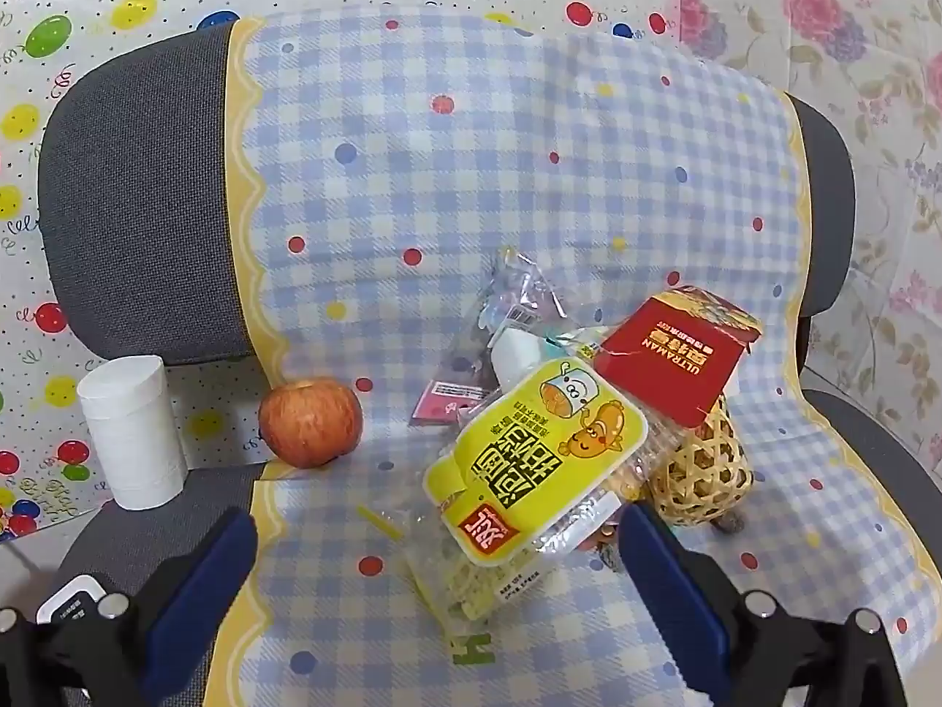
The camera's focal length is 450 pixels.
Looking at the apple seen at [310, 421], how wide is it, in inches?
3.2 inches.
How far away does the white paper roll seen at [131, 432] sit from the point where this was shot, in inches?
10.5 inches.
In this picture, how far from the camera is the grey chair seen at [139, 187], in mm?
256 millimetres.
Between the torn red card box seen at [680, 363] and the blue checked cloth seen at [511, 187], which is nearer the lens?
The torn red card box.
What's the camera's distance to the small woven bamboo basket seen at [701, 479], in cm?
22.0 centimetres.
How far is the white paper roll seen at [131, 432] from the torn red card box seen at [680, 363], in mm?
371 millimetres.
